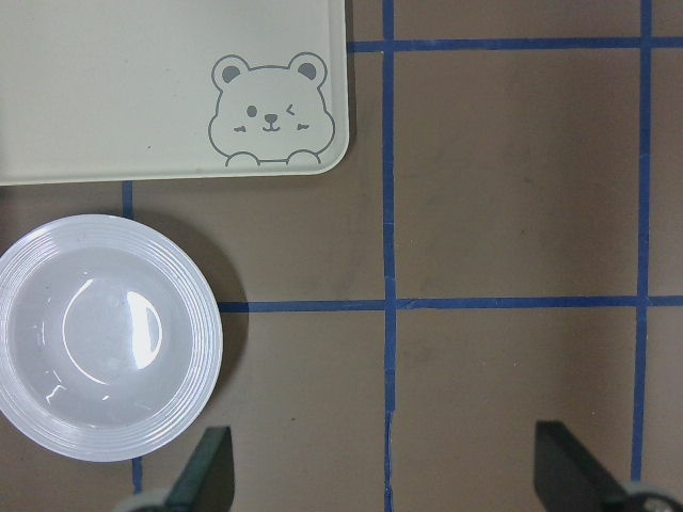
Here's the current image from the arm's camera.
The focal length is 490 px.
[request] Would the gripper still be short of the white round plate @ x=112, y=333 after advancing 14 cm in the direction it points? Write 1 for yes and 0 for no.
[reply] 1
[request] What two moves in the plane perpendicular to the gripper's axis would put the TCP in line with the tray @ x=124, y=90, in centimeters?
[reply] Left: 21.5 cm, up: 18.3 cm.
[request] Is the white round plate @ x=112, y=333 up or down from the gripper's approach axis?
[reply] Down.
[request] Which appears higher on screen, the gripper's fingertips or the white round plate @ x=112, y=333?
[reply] The white round plate @ x=112, y=333.
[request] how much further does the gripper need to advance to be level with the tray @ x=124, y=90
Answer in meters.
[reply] 0.312 m.
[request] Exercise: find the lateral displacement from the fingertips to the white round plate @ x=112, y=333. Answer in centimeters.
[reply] Left: 23.3 cm.
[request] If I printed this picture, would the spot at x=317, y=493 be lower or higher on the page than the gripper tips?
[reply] Lower.
